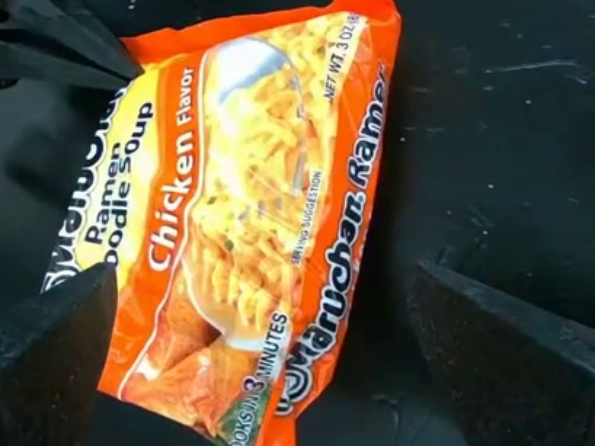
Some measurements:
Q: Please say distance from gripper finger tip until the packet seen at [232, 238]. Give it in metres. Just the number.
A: 0.027
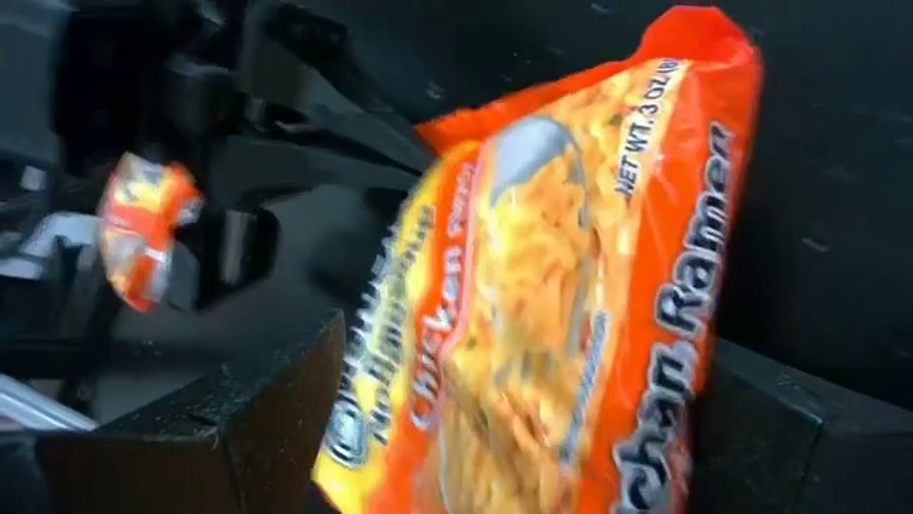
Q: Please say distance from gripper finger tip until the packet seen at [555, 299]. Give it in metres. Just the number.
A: 0.020
